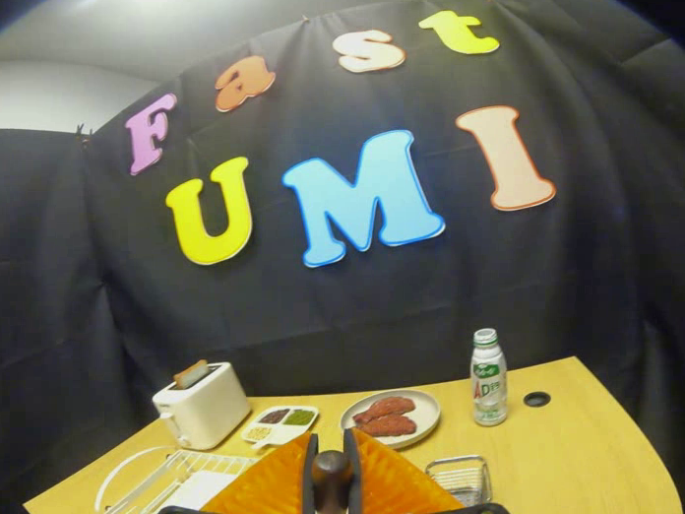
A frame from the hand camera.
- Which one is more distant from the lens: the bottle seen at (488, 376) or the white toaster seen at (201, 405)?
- the white toaster
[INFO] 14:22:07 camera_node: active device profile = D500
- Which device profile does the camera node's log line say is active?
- D500
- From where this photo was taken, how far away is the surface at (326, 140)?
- 808mm
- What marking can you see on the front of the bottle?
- The bottle has the letters 'AD' printed on its label, along with some green.
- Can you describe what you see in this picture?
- A gripper with orange fingers faces a wooden-coloured table holding various food and kitchen items, in front of a black cloth decorated with large colourful letters.
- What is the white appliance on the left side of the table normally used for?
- It is normally used for toasting slices of bread.
